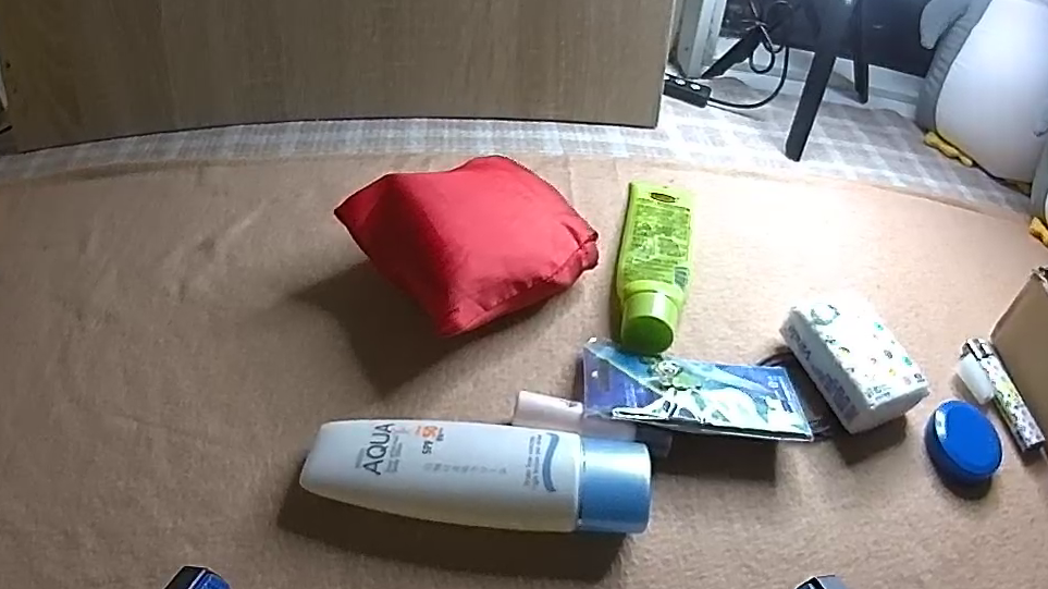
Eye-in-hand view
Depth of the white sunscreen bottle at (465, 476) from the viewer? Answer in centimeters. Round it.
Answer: Roughly 27 cm.
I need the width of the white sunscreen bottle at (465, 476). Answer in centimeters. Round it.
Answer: Roughly 4 cm.
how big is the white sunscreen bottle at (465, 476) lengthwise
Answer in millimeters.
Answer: Roughly 145 mm.
